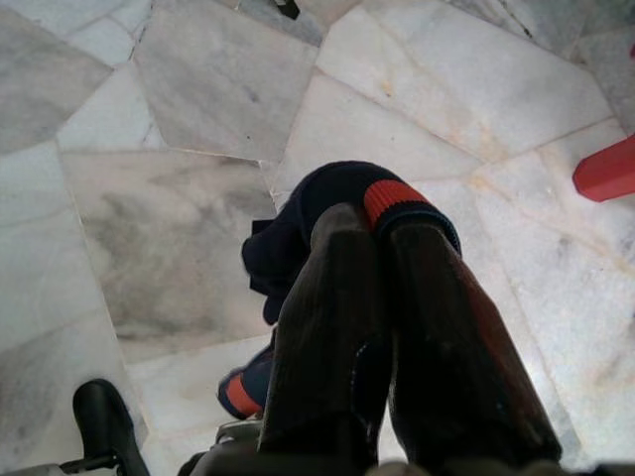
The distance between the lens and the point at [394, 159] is 27 in.
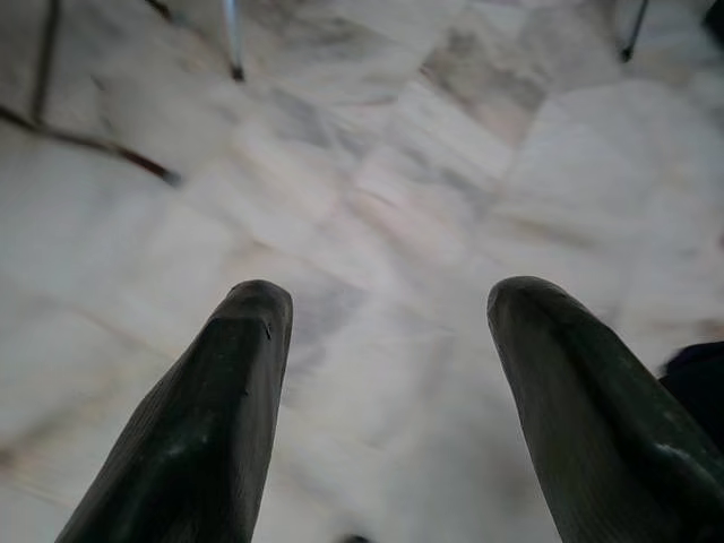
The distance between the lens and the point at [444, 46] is 45 in.
